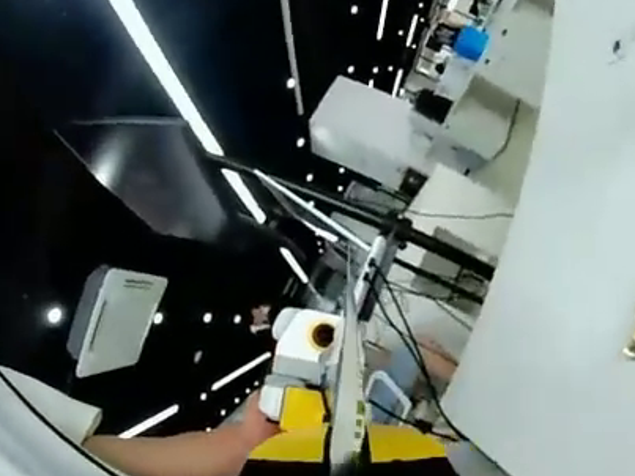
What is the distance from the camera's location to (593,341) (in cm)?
18.5

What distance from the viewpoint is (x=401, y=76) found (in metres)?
5.46

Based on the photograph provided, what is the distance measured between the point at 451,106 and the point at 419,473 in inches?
149.67

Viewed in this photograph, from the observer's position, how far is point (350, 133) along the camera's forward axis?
15.552 ft

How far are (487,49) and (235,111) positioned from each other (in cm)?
255.5

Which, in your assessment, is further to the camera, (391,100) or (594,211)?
(391,100)

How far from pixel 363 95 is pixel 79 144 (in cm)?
490.7

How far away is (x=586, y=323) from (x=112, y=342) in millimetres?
3039

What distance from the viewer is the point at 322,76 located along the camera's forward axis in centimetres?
461.0

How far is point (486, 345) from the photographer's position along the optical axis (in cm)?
37.5

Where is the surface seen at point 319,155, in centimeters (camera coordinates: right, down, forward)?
(1.3, -144.6, 569.1)

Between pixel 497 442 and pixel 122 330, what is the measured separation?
9.662ft

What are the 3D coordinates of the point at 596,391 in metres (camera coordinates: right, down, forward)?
(0.197, 0.103, 0.154)

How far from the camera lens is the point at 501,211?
74.02 inches

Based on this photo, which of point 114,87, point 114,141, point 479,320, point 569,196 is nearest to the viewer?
point 569,196

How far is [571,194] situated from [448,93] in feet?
10.93

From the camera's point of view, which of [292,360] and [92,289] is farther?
[92,289]

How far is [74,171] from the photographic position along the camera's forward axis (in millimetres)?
1819

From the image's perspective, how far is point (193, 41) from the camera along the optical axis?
2.28 meters

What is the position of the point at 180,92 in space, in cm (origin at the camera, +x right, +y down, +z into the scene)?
(-96.9, -104.5, 205.1)

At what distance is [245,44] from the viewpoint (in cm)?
285.6

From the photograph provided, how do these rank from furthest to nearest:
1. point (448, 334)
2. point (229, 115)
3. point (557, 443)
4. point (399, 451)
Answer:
point (229, 115), point (448, 334), point (557, 443), point (399, 451)

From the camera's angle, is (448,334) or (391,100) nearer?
(448,334)
